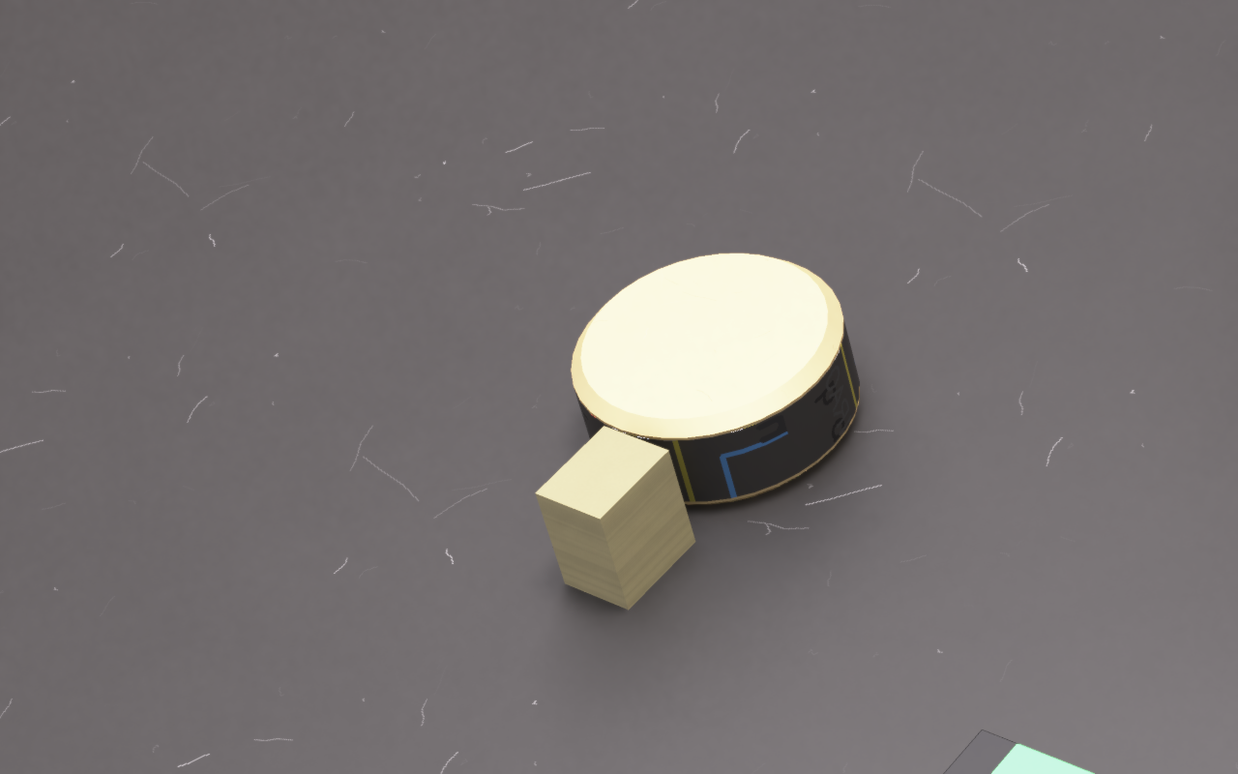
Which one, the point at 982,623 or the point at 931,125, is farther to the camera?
the point at 931,125

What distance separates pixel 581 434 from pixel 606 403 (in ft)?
0.158

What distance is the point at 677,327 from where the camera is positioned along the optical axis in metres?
1.201

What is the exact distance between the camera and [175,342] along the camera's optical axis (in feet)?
4.309

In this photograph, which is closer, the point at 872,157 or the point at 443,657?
the point at 443,657

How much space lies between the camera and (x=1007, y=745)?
3.434 feet

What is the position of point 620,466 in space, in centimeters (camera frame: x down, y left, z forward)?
(2.3, 0.0, 115.4)

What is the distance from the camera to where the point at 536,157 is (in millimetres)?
1346

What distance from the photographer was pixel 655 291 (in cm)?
121.7

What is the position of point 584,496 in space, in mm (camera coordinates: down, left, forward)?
(32, 10, 1148)

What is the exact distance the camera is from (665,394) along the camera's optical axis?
1.178m

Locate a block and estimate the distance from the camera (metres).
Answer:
(616, 517), 1.145 metres

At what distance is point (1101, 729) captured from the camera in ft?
3.547

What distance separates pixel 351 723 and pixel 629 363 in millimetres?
140

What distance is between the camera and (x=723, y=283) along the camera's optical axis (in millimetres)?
1212

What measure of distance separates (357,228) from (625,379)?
184mm

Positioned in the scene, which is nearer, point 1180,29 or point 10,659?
point 10,659

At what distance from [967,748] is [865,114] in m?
0.331
